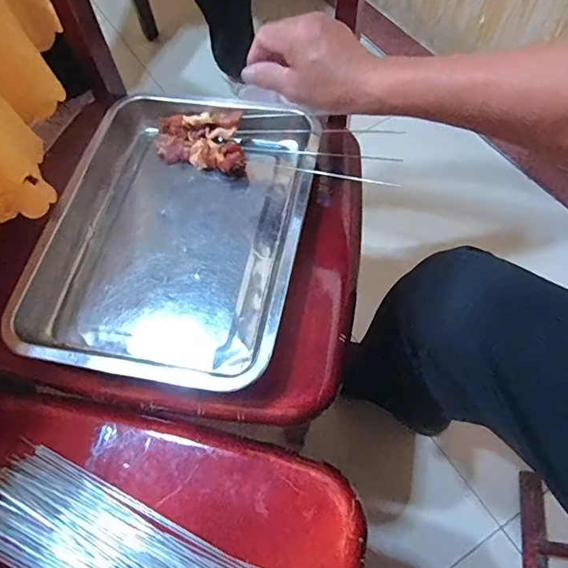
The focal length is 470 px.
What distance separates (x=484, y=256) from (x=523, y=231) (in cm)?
69.2

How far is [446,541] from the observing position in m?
0.75

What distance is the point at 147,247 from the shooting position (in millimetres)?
516

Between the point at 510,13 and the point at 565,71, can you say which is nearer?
the point at 565,71

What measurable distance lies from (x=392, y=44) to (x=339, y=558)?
129.9 cm

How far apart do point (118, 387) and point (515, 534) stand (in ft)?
2.20

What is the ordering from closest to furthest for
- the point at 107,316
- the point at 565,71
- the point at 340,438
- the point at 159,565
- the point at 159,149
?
1. the point at 565,71
2. the point at 159,565
3. the point at 107,316
4. the point at 159,149
5. the point at 340,438

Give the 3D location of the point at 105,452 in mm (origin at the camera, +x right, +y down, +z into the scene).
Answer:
(-163, 154, 424)

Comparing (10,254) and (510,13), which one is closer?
(10,254)

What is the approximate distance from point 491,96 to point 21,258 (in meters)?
0.47

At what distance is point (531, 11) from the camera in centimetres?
89.1

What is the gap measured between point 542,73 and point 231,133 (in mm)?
348

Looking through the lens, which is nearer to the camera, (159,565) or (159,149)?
(159,565)

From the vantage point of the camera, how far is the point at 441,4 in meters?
1.09

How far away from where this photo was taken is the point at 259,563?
374 mm

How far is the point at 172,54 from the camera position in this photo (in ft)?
4.30

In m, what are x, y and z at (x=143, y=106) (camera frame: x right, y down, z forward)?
(-0.180, -0.227, 0.603)

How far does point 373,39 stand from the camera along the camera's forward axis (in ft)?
4.43

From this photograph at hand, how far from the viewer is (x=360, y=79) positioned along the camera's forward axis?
1.321ft

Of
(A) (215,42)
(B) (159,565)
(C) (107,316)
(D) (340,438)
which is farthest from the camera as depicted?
(A) (215,42)

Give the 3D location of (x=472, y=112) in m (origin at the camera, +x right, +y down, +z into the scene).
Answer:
(0.150, -0.137, 0.379)

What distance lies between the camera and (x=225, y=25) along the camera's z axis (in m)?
1.12

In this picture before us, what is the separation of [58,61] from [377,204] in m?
0.67
